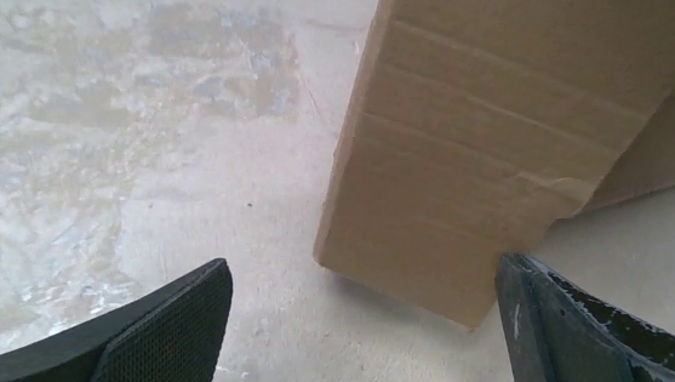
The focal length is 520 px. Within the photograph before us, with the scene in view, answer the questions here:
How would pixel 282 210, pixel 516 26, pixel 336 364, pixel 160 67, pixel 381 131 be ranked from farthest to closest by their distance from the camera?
pixel 160 67
pixel 282 210
pixel 336 364
pixel 381 131
pixel 516 26

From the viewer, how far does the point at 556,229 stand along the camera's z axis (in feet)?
0.81

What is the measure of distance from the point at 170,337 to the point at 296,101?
17.0 cm

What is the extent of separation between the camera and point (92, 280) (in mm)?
198

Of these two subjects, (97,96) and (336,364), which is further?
(97,96)

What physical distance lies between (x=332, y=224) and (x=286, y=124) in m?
0.10

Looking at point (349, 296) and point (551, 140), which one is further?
point (349, 296)

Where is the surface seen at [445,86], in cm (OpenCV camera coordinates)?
(2.7, -2.6, 12.6)

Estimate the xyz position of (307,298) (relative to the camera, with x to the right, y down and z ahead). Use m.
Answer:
(-0.011, 0.042, 0.206)

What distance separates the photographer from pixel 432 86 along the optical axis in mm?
127

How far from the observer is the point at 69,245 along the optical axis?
204 mm

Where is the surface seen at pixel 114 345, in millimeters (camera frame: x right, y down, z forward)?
(-36, 25, 90)

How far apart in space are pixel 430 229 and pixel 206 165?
0.12 m

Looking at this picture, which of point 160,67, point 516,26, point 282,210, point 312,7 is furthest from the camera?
point 312,7

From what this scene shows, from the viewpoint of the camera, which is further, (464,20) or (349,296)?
(349,296)

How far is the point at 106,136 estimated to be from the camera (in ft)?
0.76

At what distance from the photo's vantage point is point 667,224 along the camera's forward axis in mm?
259

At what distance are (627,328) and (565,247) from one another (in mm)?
157

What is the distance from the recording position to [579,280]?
0.23 metres

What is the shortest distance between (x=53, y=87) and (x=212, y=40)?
76 millimetres

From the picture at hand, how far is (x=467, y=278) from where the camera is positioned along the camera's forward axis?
0.544 ft

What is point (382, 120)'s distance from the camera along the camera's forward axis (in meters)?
0.14

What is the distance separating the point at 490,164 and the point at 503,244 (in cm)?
3.0
